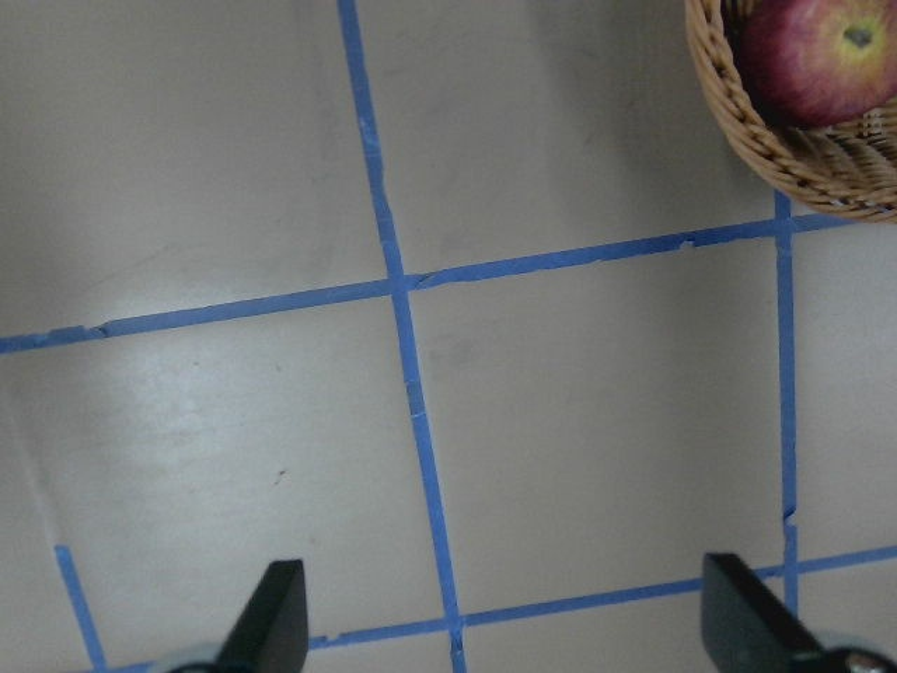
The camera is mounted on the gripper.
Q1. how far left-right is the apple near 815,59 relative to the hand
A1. Best guess: 6.2 inches right.

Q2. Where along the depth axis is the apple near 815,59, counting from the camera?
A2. I'd estimate 11.9 inches.

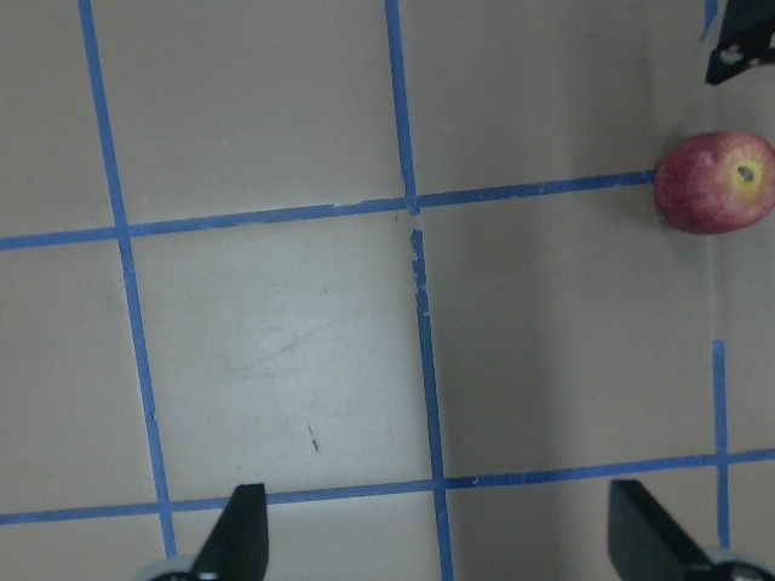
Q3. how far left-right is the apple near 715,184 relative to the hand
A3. Best guess: 8.3 inches right.

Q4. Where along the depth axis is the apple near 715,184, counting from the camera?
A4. I'd estimate 15.3 inches.

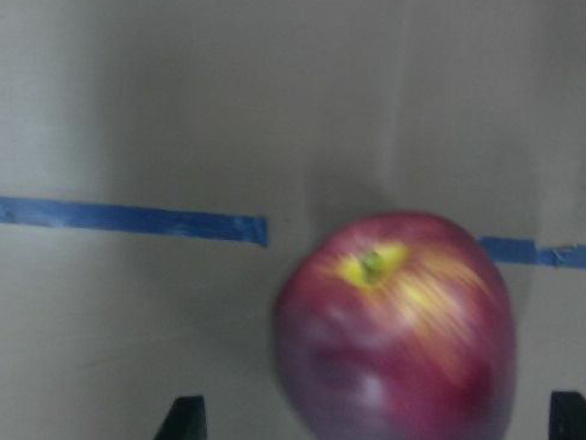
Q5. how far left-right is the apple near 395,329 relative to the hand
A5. Best guess: 0.2 inches right.

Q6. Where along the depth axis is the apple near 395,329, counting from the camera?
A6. I'd estimate 6.1 inches.

